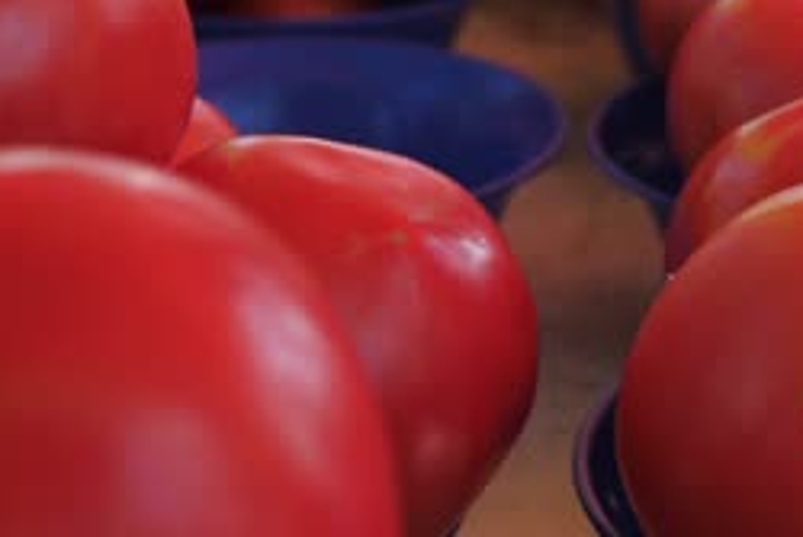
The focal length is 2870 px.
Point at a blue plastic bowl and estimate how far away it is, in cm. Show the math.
Pixel: (390, 104)
Edge pixels: (200, 62), (560, 143)
Size in pixels = sqrt((560 - 200)^2 + (143 - 62)^2) = 369 px
Real size: about 9.7 cm
Depth = focal length * real size / size in pixels = 2870 * 9.7 / 369 = 75.4 cm
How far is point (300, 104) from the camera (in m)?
0.752
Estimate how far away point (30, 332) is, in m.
0.407
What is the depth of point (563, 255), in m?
0.753
